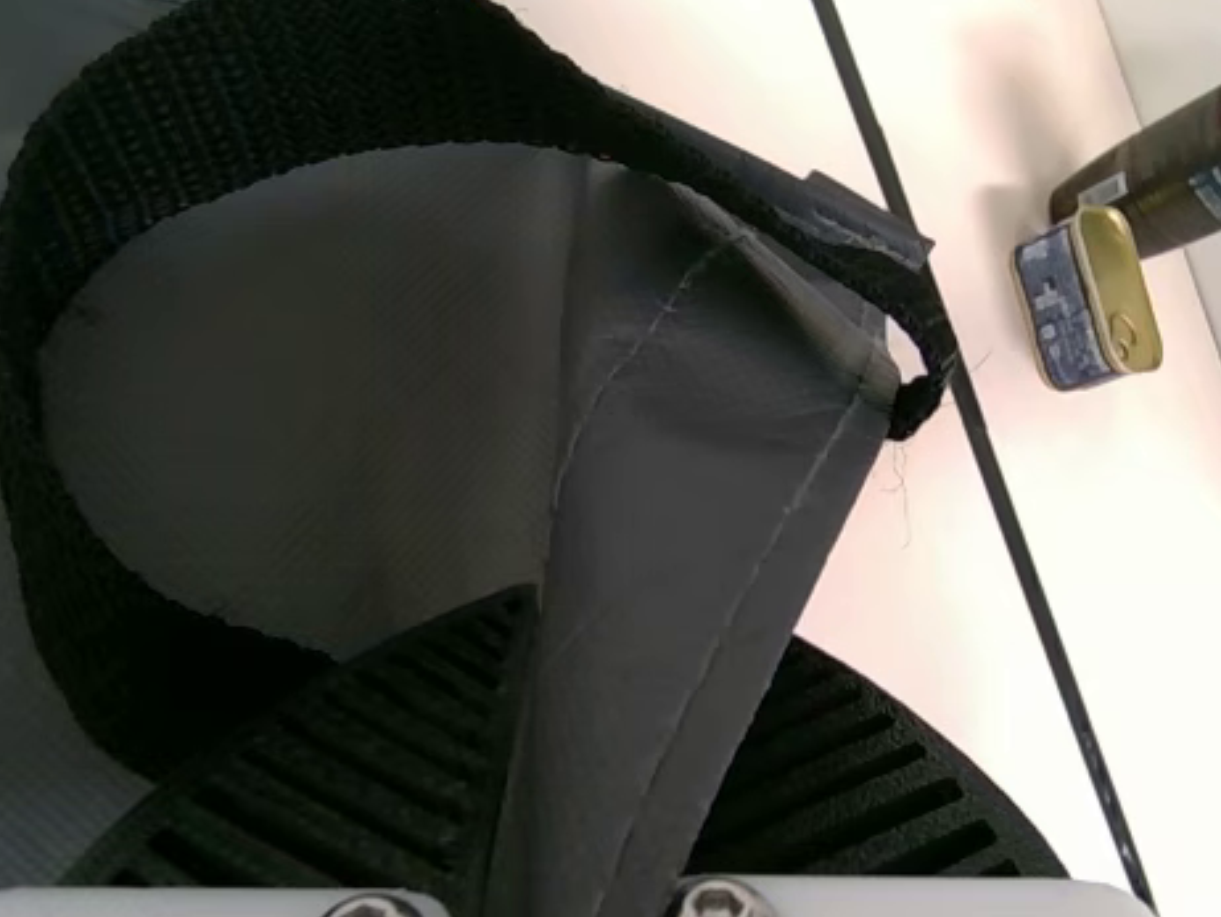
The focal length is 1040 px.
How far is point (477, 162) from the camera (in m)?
0.357
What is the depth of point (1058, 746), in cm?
56.7
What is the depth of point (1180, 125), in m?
0.592
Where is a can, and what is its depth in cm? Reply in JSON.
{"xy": [1079, 276], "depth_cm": 59.7}
